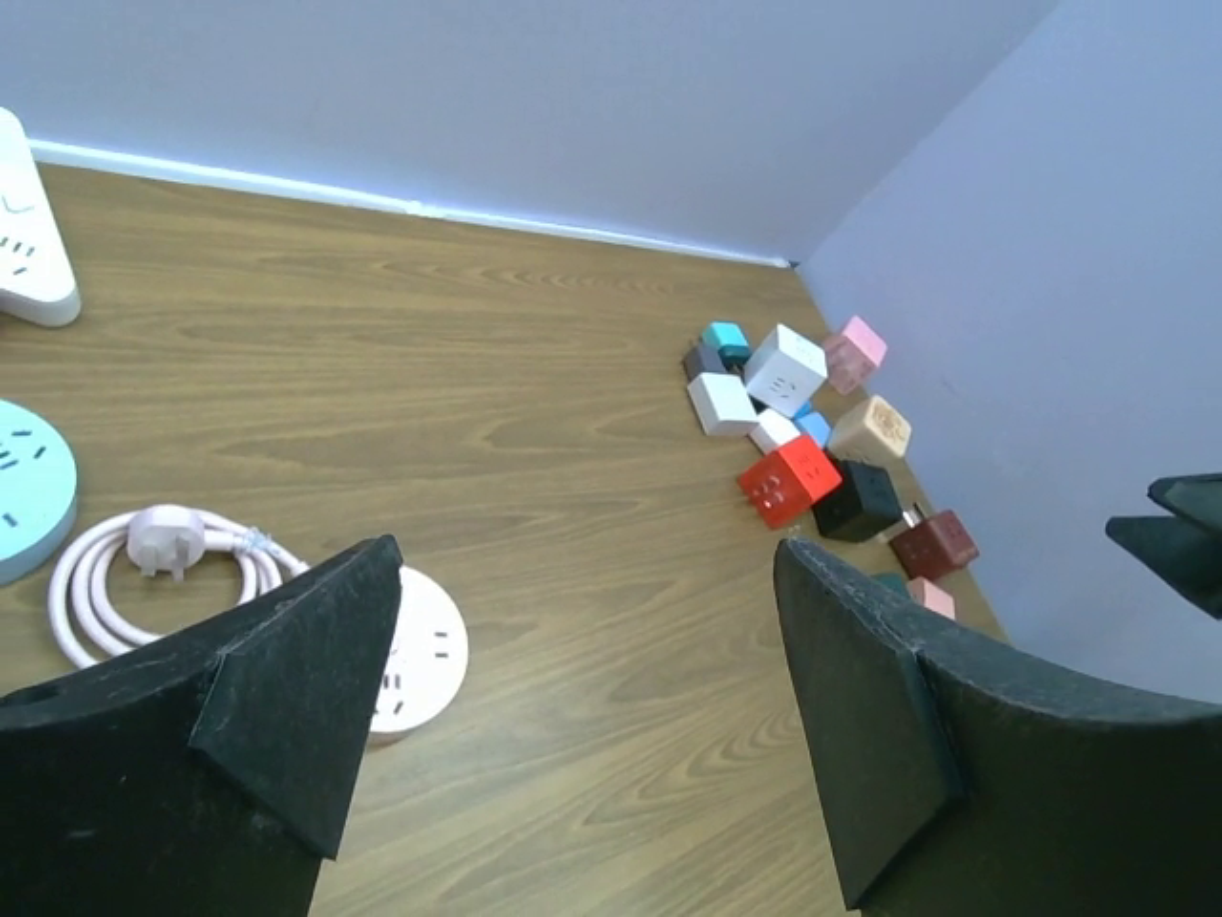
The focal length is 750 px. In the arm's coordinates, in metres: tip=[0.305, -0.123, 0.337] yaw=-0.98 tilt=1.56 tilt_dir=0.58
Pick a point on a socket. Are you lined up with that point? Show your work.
Socket: at (434, 660)
Where the gripper would land if lowered straight down: (281, 851)
Error right in the picture ~ 0.054 m
Error up in the picture ~ 0.101 m
Picture right, in the arm's axes = (cos(yaw), sin(yaw)) = (cos(-0.98), sin(-0.98)) = (0.557, -0.830)
Picture up, in the arm's axes = (-sin(yaw), cos(yaw)) = (0.830, 0.557)
Move = error right * picture right + error up * picture up = 0.054 * (0.557, -0.830) + 0.101 * (0.830, 0.557) = (0.114, 0.011) m
New position = tip + move = (0.305, -0.123) + (0.114, 0.011) = (0.419, -0.112) m
Length of the move = sqrt(0.114**2 + 0.011**2) = 0.115 m
Lined up (within 0.02 m)? 0.115 >= 0.02, so no
